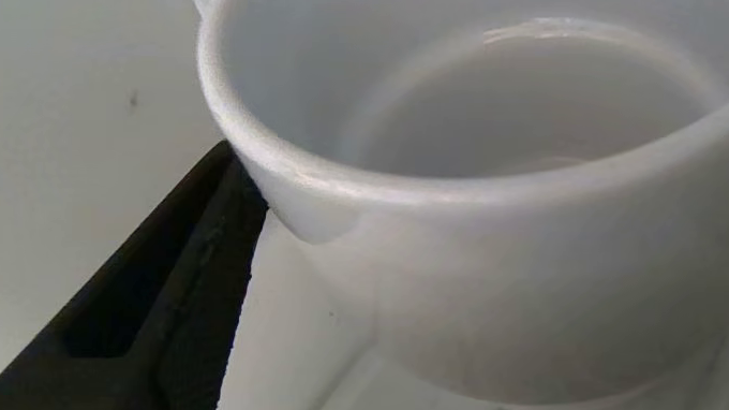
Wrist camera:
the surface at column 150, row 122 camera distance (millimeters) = 190
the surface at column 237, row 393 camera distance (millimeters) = 158
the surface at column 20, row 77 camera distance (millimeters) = 165
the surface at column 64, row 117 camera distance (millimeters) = 175
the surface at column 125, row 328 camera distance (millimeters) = 89
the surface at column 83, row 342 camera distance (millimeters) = 85
